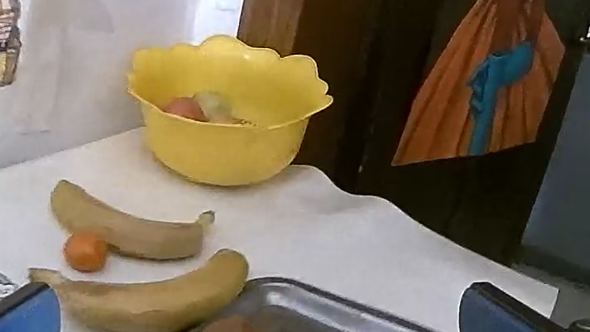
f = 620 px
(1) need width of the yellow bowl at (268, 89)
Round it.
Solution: 20 centimeters
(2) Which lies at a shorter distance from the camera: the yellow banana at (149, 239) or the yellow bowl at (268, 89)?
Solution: The yellow banana
